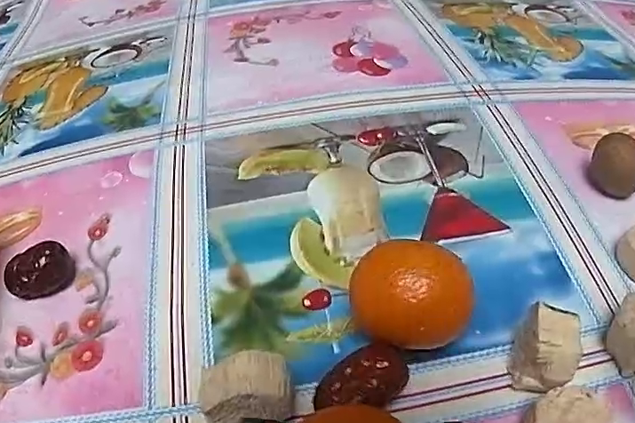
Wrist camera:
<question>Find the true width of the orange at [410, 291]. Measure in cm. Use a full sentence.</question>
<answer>The orange at [410, 291] is approximately 3.4 centimetres in width.</answer>
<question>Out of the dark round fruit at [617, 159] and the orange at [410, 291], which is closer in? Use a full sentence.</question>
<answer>Of the dark round fruit at [617, 159] and the orange at [410, 291], nearest the camera position is the orange.</answer>
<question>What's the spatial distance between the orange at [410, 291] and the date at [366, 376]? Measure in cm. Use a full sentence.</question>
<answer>The straight-line distance between the orange at [410, 291] and the date at [366, 376] is 2.5 centimetres.</answer>
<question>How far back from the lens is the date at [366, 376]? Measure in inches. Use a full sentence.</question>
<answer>The date at [366, 376] is at a depth of 5.6 inches.</answer>
